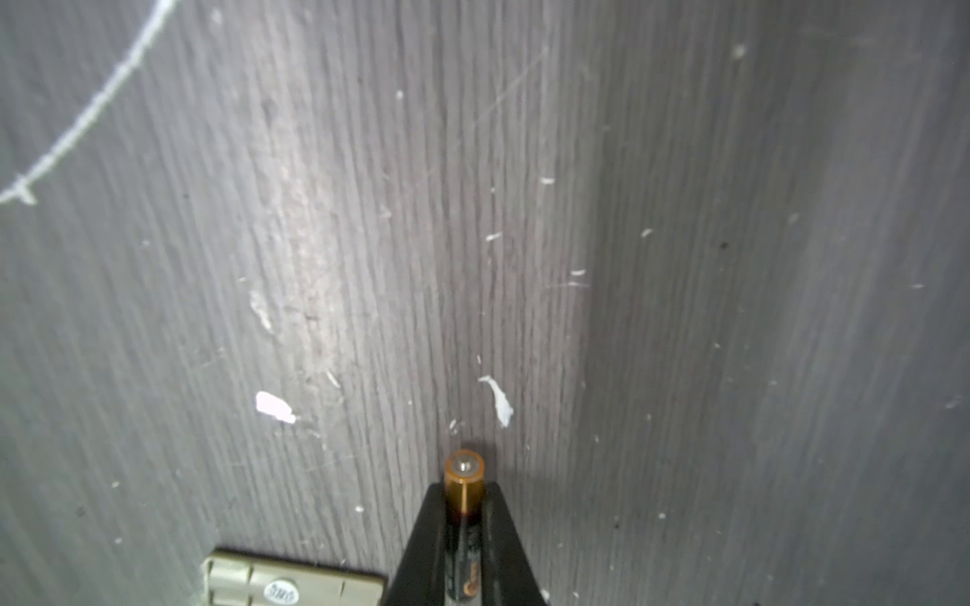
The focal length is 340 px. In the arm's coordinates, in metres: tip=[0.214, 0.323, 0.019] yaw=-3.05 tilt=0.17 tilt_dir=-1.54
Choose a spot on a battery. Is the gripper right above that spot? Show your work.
Battery: at (463, 465)
Spot straight below the gripper: (458, 500)
Error right in the image ≈ 0.001 m
Error up in the image ≈ 0.013 m
Image right, in the arm's axes = (cos(yaw), sin(yaw)) = (cos(-3.05), sin(-3.05)) = (-0.996, -0.091)
Image up, in the arm's axes = (-sin(yaw), cos(yaw)) = (0.091, -0.996)
Move = error right × image right + error up × image up = 0.001 × (-0.996, -0.091) + 0.013 × (0.091, -0.996) = (0.000, -0.013) m
Goal = tip + move = (0.214, 0.323) + (0.000, -0.013) = (0.214, 0.310) m
Distance to move = √(0.000² + (-0.013)²) = 0.013 m
Lined up (within 0.02 m)? 0.013 < 0.02, so yes
